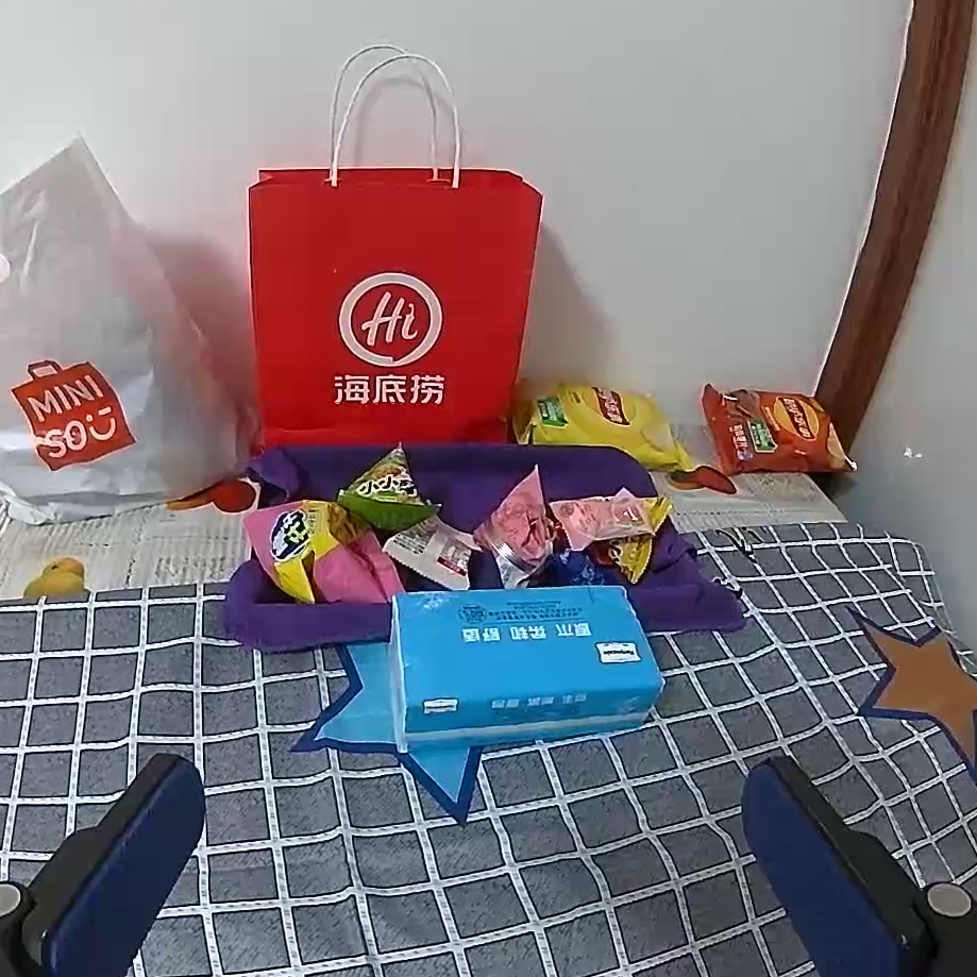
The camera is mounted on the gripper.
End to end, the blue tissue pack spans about 0.157 m.
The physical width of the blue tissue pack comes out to 0.092 m.
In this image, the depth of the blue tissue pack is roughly 0.376 m.
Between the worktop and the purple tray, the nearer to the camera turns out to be the worktop.
